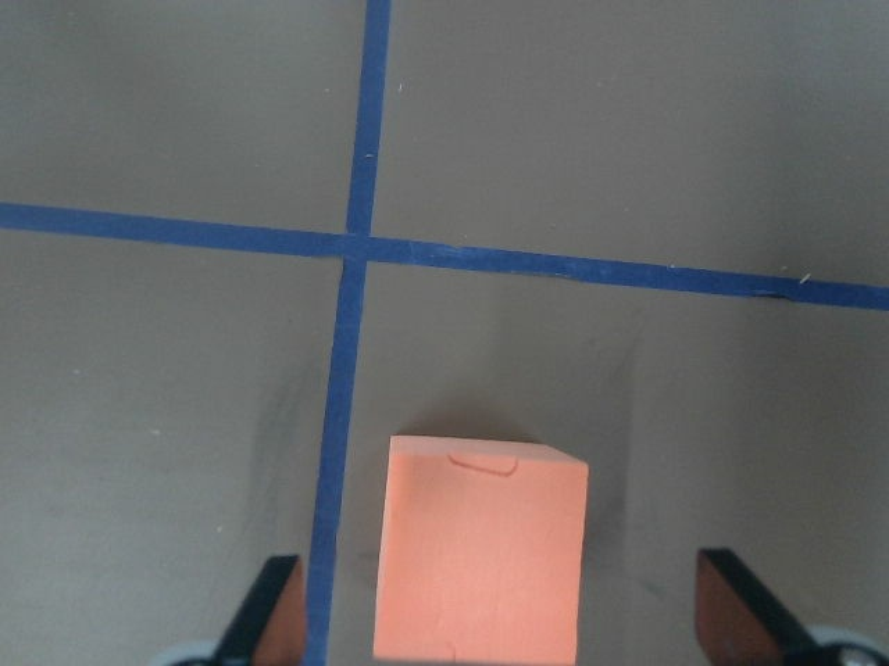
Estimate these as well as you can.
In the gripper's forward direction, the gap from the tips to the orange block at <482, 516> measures 3.0 cm.
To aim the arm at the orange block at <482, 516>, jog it 0.2 cm to the left and 0.1 cm up.
